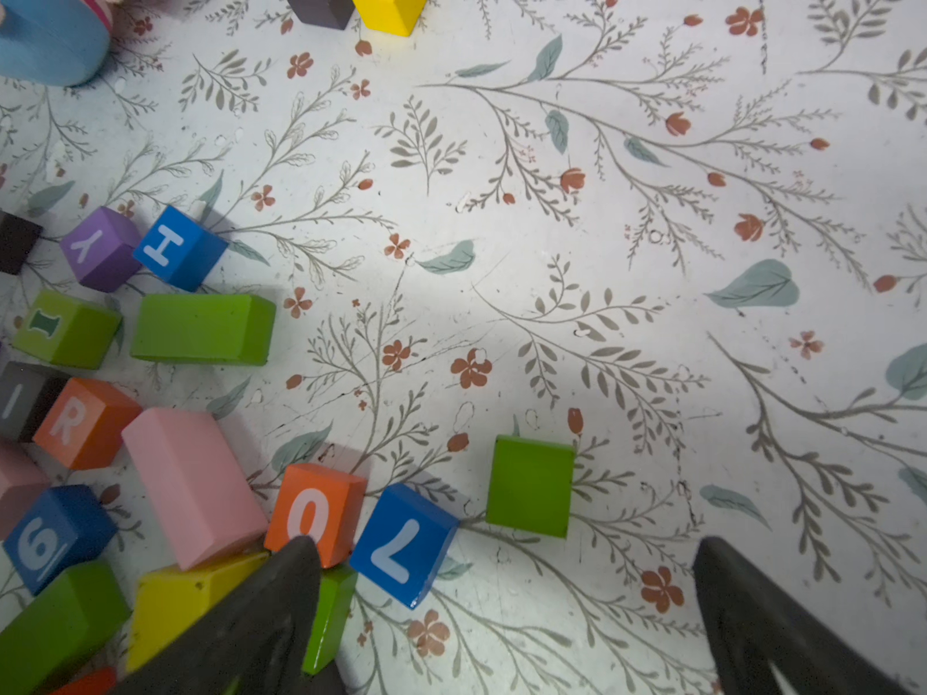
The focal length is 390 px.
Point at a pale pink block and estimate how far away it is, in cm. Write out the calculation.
Pixel: (198, 490)
Endpoints: (163, 409), (228, 554)
Apparent span = sqrt((228 - 163)**2 + (554 - 409)**2) = 159 px
Real span ~ 6.2 cm
Depth = focal length * real span / apparent span = 390 * 6.2 / 159 = 15.2 cm
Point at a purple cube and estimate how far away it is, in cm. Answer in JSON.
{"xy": [98, 247], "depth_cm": 19.9}
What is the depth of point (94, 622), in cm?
15.8
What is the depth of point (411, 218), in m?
0.192
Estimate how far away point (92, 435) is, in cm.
17.7
